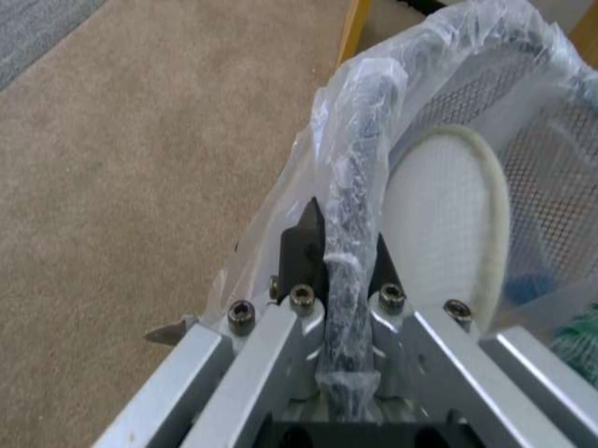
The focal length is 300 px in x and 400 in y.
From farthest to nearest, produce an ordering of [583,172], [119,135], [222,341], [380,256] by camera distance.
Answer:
[119,135] > [583,172] > [380,256] > [222,341]

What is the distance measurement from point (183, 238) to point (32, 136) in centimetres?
27.0

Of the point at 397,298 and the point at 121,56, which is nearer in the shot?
the point at 397,298

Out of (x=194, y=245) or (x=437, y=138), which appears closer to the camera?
(x=437, y=138)

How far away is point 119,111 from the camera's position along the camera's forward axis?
21.07 inches

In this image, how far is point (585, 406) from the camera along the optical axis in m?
0.062

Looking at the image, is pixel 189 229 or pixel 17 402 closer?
pixel 17 402

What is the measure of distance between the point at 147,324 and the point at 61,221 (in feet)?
0.559

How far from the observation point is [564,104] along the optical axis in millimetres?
154

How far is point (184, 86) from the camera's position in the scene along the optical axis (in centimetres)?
60.7

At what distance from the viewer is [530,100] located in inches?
6.26

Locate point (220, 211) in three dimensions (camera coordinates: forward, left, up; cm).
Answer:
(49.0, 12.3, 1.7)

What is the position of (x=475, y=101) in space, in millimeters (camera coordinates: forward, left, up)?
(160, -96, 50)

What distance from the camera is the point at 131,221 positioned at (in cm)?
44.4

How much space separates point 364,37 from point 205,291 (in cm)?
76.3

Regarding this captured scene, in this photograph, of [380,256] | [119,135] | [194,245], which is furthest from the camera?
[119,135]

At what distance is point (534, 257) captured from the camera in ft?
0.611

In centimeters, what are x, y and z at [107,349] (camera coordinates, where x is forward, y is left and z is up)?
(36.2, 22.9, -11.2)

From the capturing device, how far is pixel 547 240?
0.180 m

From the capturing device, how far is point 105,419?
0.332m

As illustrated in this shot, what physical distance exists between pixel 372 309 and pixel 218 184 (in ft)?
1.486

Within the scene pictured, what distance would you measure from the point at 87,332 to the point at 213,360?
14.88 inches

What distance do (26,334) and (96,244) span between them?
0.108 metres
